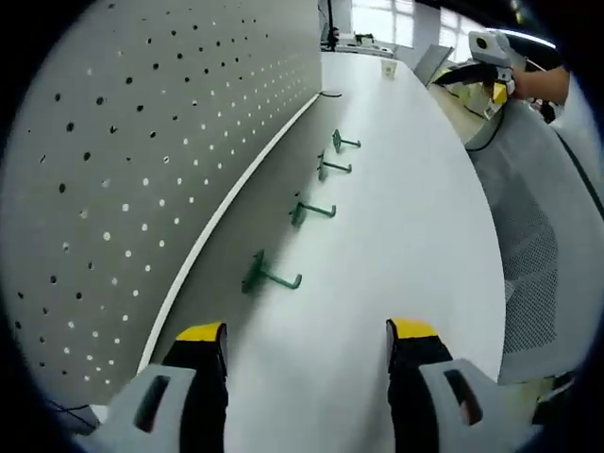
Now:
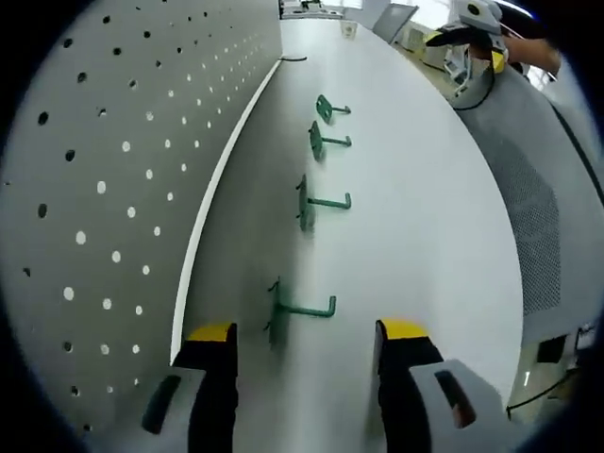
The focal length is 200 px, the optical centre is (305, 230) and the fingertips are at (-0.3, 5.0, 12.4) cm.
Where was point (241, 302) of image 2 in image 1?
[232, 261]
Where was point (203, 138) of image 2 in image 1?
[225, 161]
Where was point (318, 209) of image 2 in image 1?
[308, 212]
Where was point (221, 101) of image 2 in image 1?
[246, 133]
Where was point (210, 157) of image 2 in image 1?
[230, 176]
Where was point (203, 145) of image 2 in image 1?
[224, 167]
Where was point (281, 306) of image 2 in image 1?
[260, 270]
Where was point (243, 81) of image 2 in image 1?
[278, 110]
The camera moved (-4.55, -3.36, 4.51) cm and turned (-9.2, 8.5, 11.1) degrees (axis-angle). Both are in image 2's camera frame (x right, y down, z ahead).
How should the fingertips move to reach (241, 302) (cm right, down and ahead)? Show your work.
Match in image 1: (232, 261)
Lens distortion: small
Without the rotation = (232, 261) rotated by (9.2, -8.5, -11.1) degrees = (203, 247)
Disparity in y = 247 - 302 = -55 px
Pixels from centre = 247 - 230 = 17 px
Depth = (focal length * move down - pixels from centre * move ahead) / disparity = (200 * (-3.36) - 17 * 4.51) / (-55) = (-672 - 76.67) / (-55) = -748.67 / (-55) = 13.6 cm
Right of the camera: about -4.7 cm
Down from the camera: about 5.3 cm
From the fingertips = (right, down, depth) - fingertips = (-4.7, 5.3, 13.6) - (-0.3, 5.0, 12.4) = (-4.4, 0.3, 1.2) cm
If I closed now, would that point be between the fingertips? maybe
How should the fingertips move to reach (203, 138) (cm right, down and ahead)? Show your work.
Match in image 1: (225, 161)
Lens distortion: too large to triangulate
Depth by eye: about 14.2 cm
Right of the camera: about -8.7 cm
Down from the camera: about -7.9 cm
From the fingertips = (right, down, depth) - fingertips = (-8.7, -7.9, 14.2) - (-0.3, 5.0, 12.4) = (-8.4, -12.9, 1.8) cm
If I closed now, would that point be between the fingertips? no
